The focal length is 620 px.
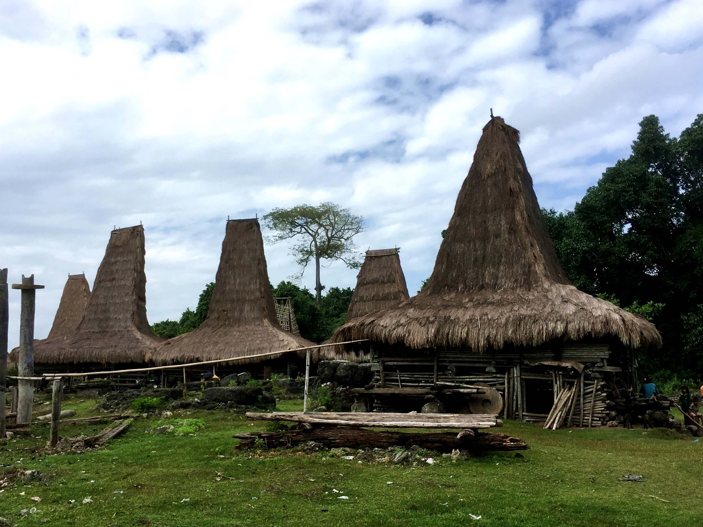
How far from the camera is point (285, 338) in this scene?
24.8m

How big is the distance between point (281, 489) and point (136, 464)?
2.80 m

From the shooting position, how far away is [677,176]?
2851 centimetres

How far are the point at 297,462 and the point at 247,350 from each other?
1594 centimetres

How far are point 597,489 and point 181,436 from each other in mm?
7153

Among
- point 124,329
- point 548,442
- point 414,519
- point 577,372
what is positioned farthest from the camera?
point 124,329

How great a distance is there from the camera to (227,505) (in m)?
6.29

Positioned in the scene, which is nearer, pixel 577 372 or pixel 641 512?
pixel 641 512

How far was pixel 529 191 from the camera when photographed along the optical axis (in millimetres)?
18178

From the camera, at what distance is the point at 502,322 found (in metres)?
13.9

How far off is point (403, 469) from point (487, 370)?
22.5 feet

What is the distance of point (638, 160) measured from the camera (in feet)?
94.2

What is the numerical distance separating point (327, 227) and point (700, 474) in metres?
34.8

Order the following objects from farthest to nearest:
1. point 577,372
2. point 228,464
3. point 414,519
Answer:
point 577,372 > point 228,464 > point 414,519

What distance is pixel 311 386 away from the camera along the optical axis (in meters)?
23.2

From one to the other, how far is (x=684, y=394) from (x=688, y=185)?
17682 mm

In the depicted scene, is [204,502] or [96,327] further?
[96,327]

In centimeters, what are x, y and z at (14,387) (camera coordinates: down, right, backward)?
(288, -784, -1414)

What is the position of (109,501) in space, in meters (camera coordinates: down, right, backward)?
(2.51, -2.55, -6.44)

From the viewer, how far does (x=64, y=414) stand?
15213 millimetres

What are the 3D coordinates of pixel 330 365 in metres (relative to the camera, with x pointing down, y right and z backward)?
(4.25, -0.87, -25.72)

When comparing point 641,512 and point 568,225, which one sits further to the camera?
point 568,225

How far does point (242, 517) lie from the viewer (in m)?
5.86
